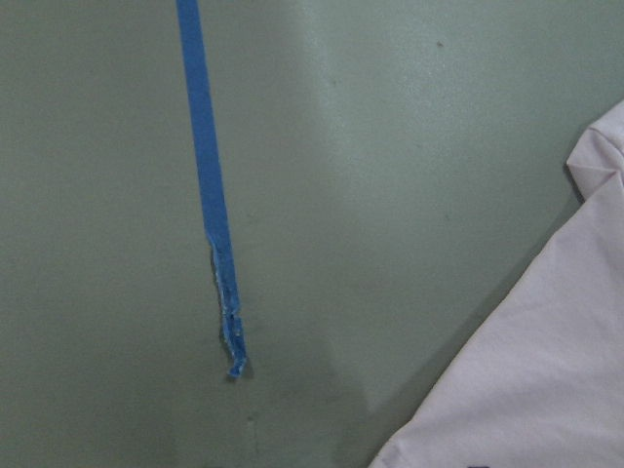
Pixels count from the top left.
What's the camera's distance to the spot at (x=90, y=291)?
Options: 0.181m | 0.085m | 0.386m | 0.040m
0.181m

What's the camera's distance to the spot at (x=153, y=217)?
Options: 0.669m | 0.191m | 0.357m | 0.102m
0.191m

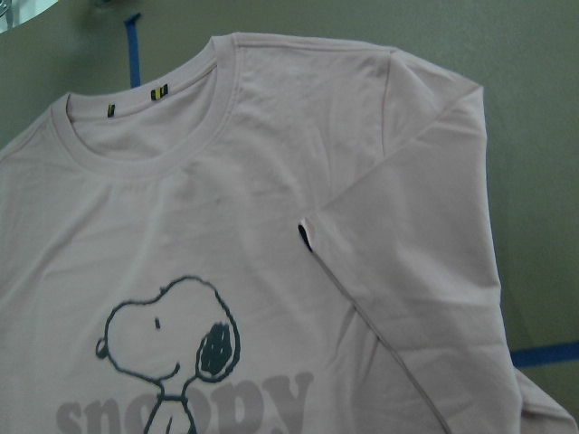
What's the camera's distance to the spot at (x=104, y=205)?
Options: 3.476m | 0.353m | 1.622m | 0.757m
0.353m

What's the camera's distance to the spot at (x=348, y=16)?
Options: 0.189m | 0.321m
0.321m

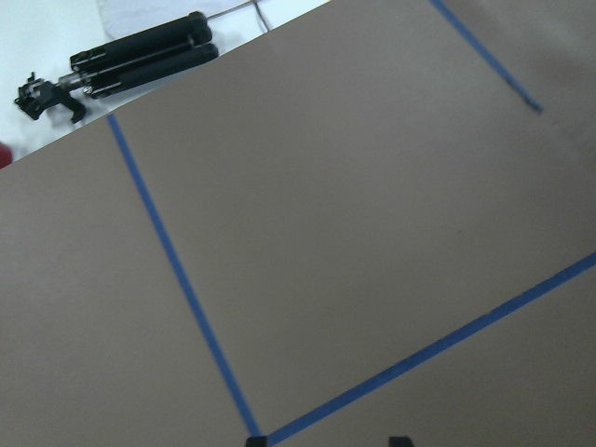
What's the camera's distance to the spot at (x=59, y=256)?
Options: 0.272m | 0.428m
0.428m

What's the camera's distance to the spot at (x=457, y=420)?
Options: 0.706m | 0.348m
0.348m

